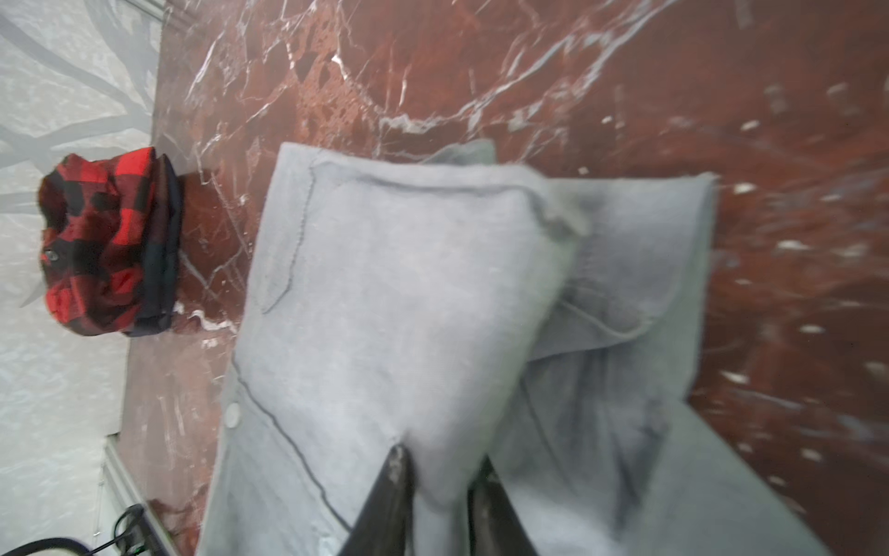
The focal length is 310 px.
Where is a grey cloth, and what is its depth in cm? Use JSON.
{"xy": [430, 274], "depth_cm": 9.8}
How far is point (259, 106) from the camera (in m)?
0.29
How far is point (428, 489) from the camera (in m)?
0.08
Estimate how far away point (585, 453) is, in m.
0.10
